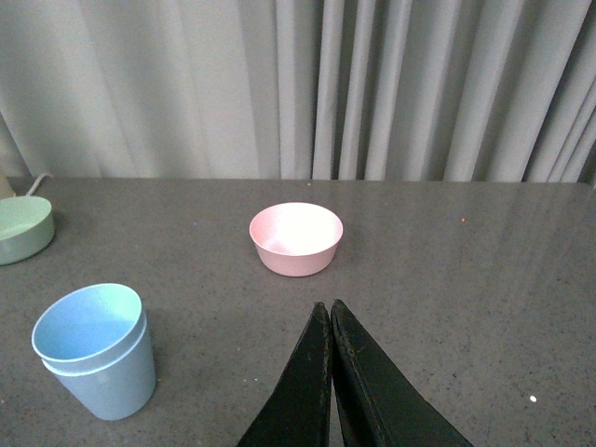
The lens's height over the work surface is 12.1 inches.
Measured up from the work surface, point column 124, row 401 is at 1.1 inches.
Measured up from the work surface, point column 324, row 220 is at 1.5 inches.
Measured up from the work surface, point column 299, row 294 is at 0.0 inches.
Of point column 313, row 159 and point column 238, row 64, point column 238, row 64 is higher.
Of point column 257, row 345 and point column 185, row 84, point column 185, row 84 is higher.
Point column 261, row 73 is 7.5 inches above the work surface.
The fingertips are 9.2 inches off the work surface.
